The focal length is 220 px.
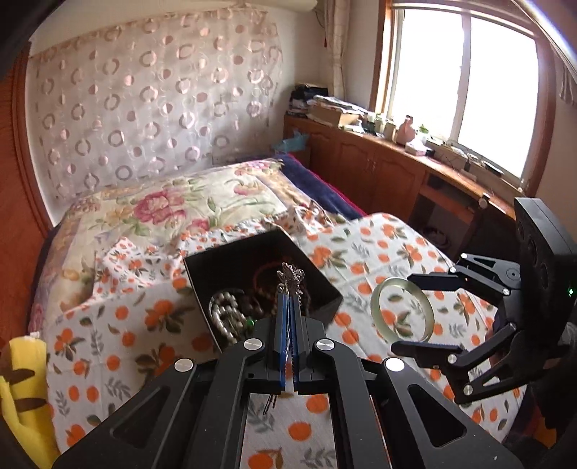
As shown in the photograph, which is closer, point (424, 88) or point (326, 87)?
point (424, 88)

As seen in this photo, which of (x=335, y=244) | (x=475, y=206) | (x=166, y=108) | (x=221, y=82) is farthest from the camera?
(x=221, y=82)

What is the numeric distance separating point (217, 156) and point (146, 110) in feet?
2.692

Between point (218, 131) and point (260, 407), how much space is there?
2060 millimetres

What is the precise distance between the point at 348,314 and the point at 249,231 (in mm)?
599

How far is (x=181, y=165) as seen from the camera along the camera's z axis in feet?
5.740

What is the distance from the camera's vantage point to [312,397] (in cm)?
17.9

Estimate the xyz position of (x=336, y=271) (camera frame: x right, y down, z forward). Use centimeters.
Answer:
(6.9, 3.7, 31.3)

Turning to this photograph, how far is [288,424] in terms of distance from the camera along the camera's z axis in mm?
156

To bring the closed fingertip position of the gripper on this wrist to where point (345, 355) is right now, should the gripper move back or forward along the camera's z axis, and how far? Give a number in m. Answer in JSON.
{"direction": "back", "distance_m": 0.058}

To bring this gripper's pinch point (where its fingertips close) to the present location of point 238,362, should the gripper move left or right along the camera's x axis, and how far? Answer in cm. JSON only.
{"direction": "left", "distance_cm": 1.7}

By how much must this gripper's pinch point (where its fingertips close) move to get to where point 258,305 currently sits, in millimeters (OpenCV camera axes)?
(-32, 31, 104)

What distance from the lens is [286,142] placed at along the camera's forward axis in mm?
1704

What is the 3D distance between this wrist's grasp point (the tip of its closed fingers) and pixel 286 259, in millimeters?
151

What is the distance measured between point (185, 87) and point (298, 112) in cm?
109.3

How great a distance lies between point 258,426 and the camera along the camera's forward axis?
15.2 centimetres

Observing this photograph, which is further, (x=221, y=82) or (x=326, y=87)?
(x=326, y=87)

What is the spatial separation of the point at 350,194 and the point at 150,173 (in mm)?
1717

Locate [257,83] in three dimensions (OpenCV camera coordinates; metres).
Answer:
(-0.280, -1.472, 1.605)

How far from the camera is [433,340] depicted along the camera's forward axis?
22.7 centimetres

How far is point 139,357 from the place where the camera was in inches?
7.15

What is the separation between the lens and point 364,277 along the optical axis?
0.307 meters

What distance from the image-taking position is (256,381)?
0.066m

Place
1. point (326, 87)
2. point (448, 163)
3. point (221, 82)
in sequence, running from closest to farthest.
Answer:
point (448, 163), point (221, 82), point (326, 87)

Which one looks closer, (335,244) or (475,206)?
(335,244)

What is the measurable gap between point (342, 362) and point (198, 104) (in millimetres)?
2045

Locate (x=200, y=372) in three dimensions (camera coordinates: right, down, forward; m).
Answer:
(-0.031, 0.045, 0.065)
